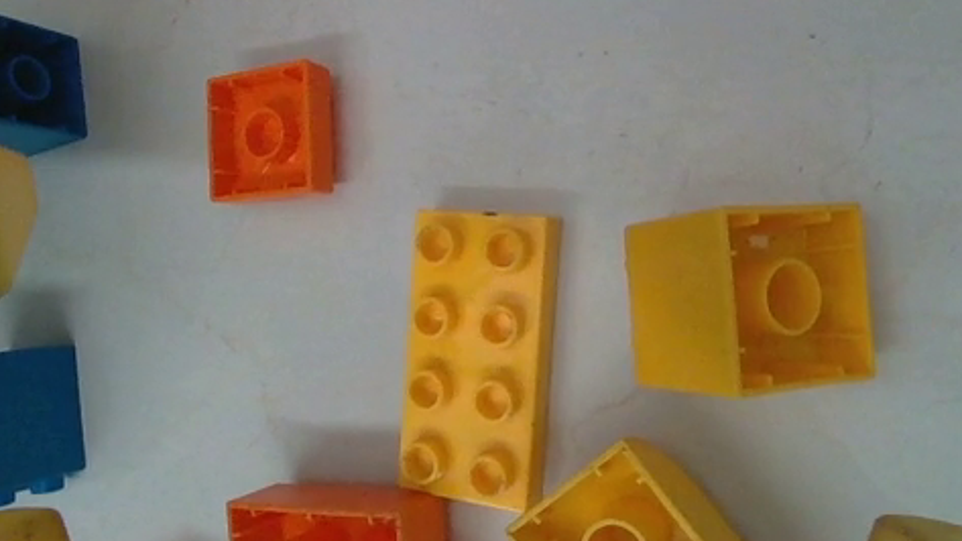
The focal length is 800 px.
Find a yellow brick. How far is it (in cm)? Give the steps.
Pixel: (481, 338)
Endpoints: (469, 500), (488, 214)
Size in the image = sqrt((488 - 469)^2 + (500 - 214)^2) = 287 px
Actual size: about 6.2 cm
Depth = focal length * actual size / size in the image = 800 * 6.2 / 287 = 17.3 cm
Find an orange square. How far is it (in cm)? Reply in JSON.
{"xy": [267, 114], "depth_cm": 19.7}
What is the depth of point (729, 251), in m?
0.130
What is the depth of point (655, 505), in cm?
15.2
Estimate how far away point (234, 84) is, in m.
0.202
